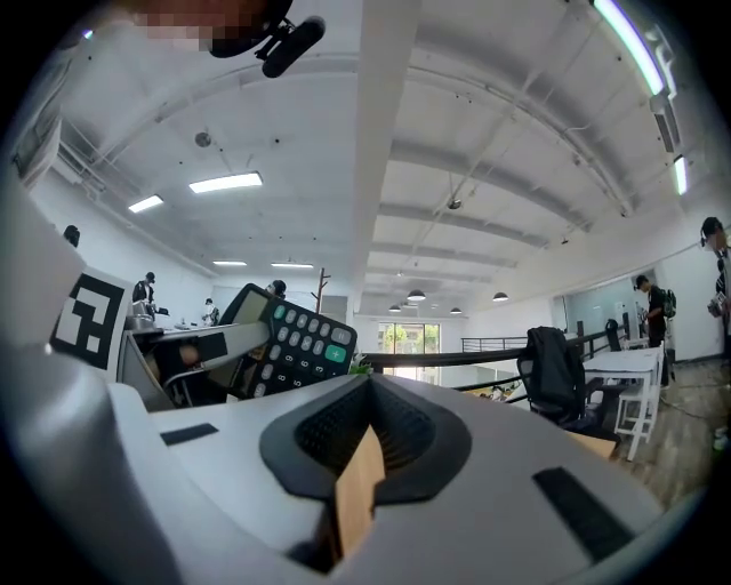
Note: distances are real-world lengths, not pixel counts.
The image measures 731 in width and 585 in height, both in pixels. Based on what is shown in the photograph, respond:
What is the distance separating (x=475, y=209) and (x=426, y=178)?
150.4 centimetres

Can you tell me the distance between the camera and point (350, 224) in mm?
4212

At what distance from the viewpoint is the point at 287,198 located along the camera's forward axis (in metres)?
3.282

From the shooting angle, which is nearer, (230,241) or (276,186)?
(276,186)

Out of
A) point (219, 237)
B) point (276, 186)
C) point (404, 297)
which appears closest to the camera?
point (276, 186)

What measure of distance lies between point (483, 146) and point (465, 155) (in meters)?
0.320

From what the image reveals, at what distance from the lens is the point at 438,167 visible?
7.272 feet

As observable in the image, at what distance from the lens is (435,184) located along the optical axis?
2848mm

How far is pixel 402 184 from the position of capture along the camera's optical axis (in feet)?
9.716

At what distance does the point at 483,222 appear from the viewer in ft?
12.183

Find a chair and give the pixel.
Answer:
(554,371)

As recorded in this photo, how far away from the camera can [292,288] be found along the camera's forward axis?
19.380 feet

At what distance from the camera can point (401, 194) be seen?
10.592ft

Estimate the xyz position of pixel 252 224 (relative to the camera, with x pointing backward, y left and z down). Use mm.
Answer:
(-4127, 3235, -1871)

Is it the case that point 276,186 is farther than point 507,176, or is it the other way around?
point 276,186

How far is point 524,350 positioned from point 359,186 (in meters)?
1.787

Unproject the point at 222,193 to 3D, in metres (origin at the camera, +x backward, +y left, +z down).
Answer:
(-2.865, 3.280, -2.189)

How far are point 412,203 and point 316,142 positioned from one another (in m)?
2.248
